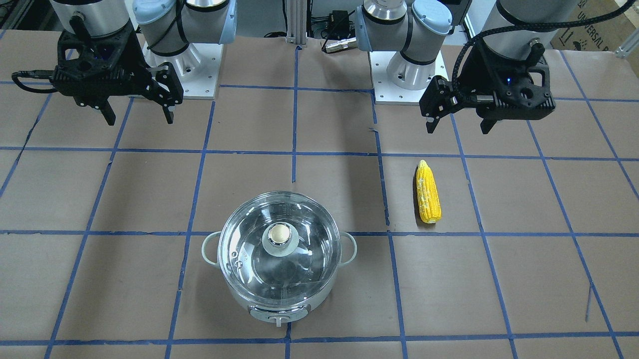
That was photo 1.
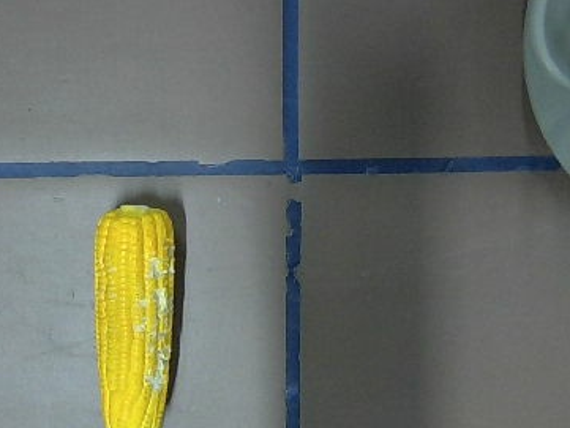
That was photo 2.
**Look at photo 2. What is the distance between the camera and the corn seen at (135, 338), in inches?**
17.8 inches

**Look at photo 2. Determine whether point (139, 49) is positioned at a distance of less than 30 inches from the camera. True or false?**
True

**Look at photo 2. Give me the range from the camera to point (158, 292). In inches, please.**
17.9 inches

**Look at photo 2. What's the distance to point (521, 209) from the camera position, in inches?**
19.8 inches

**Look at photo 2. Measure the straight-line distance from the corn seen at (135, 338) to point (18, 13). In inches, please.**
8.8 inches

